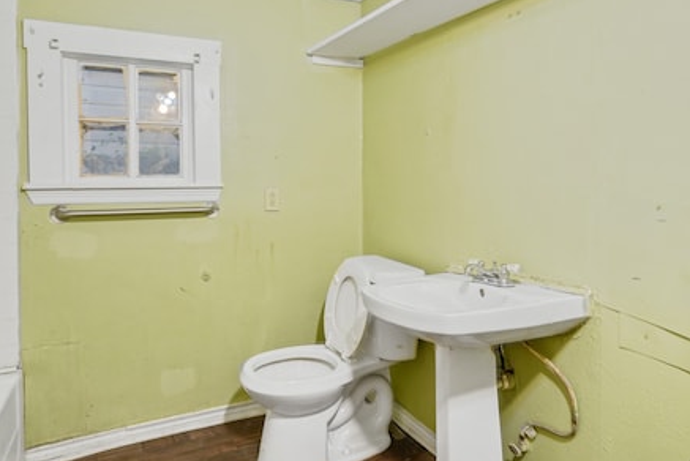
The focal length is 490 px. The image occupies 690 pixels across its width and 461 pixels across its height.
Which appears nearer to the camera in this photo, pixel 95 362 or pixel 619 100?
pixel 619 100

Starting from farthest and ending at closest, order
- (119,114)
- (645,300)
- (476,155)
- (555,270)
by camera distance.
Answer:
(119,114), (476,155), (555,270), (645,300)

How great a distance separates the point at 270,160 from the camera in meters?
2.40

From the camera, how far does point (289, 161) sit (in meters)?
2.45

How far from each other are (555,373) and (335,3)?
1.96 meters

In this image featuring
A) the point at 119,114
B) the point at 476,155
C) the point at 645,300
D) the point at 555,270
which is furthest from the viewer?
the point at 119,114

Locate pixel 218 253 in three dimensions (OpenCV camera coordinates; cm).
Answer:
(-59, 10, 235)

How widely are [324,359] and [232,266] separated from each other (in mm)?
624

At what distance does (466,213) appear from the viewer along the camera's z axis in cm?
190

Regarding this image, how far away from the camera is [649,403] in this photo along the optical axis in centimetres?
130

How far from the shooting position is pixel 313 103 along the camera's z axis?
8.08ft

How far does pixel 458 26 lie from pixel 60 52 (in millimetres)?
1600

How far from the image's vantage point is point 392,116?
232 cm

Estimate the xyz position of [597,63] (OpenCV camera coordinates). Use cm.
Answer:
(73, -48, 136)

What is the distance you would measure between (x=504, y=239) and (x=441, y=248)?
1.19ft

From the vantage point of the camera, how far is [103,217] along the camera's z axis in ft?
7.03

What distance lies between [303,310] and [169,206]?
835mm

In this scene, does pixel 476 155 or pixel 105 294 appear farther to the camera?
pixel 105 294

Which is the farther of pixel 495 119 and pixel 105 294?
pixel 105 294

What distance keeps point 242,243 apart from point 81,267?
0.68m

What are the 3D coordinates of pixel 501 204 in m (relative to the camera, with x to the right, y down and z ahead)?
(0.56, -0.09, 1.73)

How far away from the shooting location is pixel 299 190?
248 cm

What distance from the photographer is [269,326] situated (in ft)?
8.16
